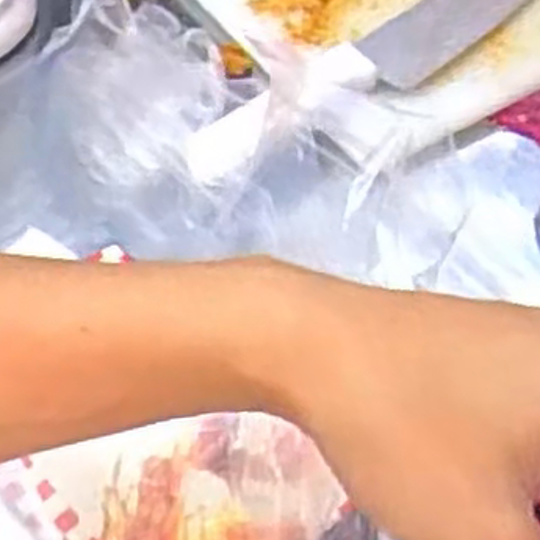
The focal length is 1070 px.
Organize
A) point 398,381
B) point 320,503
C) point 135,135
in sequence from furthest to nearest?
point 135,135
point 320,503
point 398,381

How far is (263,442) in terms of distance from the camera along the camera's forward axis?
439 millimetres

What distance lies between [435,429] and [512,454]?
2.0 centimetres

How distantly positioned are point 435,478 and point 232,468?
0.18m

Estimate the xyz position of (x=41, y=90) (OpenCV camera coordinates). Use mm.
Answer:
(-144, -113, 673)

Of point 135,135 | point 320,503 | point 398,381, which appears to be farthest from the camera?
point 135,135

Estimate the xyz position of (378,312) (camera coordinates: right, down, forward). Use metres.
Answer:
(0.029, 0.011, 0.285)

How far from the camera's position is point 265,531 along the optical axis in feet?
1.37

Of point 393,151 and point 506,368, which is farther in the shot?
point 393,151

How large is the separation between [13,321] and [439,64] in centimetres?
41.5

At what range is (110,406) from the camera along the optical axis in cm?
29.3

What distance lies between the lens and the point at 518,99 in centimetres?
62.8

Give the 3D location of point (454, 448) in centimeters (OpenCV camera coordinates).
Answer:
(4.6, 4.4, 26.9)

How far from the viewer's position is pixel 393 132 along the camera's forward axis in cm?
61.8

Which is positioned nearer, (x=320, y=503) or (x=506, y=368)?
(x=506, y=368)

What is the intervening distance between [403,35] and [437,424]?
0.42 meters

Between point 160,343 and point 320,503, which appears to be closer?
point 160,343

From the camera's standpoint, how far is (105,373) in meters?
0.28

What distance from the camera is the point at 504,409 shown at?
26.9cm

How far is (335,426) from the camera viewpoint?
27.5cm

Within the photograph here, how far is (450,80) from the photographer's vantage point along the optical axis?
0.63 meters

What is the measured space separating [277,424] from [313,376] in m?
0.17
